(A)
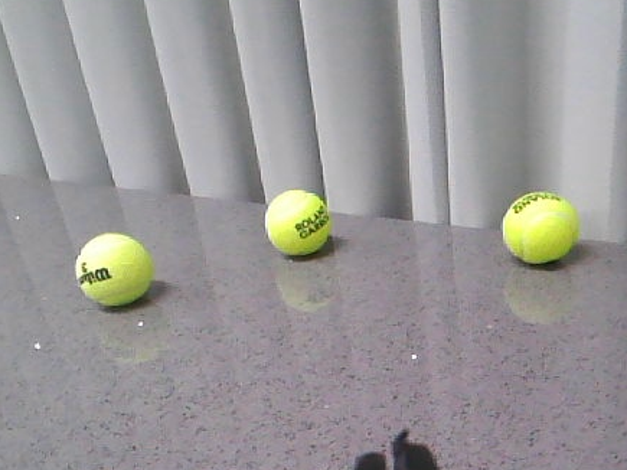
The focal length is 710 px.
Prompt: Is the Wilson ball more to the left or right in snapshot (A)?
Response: right

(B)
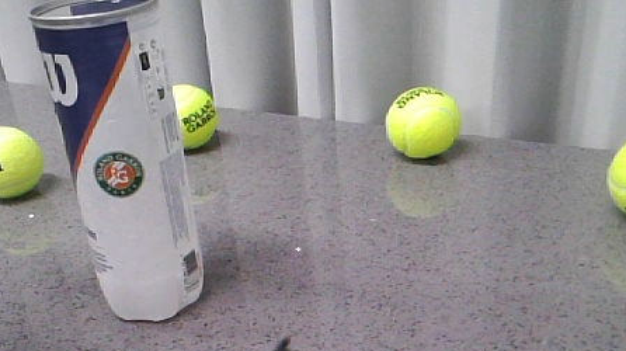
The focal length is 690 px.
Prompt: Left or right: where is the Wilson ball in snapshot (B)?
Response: right

